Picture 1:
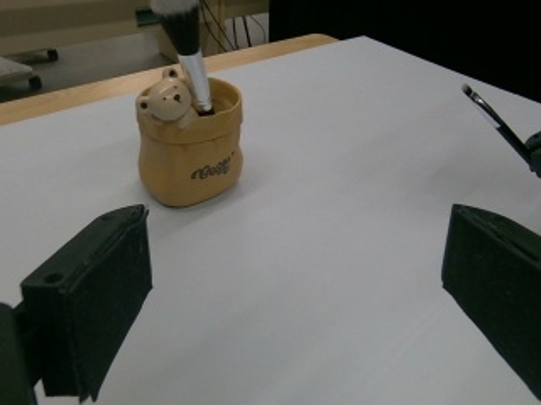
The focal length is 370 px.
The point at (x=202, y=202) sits 12 in from the camera.
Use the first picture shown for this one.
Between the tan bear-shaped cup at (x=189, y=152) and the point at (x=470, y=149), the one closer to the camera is the tan bear-shaped cup at (x=189, y=152).
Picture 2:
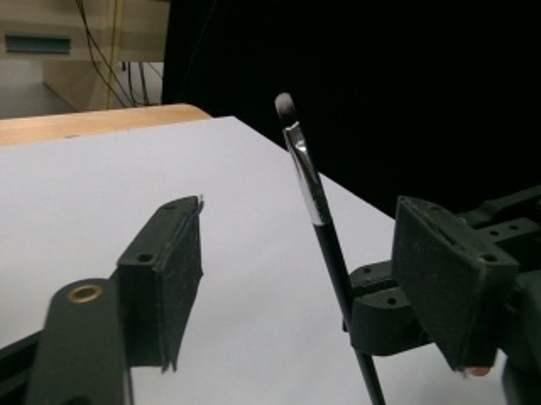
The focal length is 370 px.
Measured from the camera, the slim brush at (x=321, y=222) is 4 in away.
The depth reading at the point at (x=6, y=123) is 17 in.
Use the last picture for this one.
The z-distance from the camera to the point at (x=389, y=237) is 18 in.
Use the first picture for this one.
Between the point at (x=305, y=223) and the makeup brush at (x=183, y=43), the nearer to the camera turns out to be the makeup brush at (x=183, y=43).
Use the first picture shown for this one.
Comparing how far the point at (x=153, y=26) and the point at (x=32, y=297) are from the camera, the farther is the point at (x=153, y=26).
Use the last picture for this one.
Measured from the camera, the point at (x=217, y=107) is 60 in away.
